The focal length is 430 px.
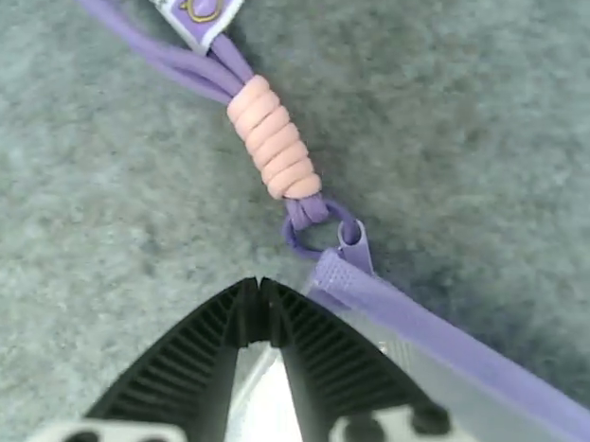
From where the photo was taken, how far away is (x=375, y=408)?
81 mm

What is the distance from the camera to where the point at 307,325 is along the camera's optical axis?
0.354 ft

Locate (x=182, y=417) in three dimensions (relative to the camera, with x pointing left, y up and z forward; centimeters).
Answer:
(2.1, -3.6, 7.9)

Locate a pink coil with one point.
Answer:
(275, 150)

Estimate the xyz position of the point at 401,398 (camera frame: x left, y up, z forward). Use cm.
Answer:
(-2.0, -3.4, 8.3)

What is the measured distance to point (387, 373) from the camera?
3.54 inches

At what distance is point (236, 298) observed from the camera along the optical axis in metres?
0.119

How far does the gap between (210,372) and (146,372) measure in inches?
0.53

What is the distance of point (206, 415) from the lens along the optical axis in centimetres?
8.2

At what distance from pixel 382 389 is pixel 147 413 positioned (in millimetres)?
45

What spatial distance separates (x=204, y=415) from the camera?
8.0 centimetres

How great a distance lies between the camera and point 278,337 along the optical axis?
116 millimetres

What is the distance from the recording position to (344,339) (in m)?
0.101
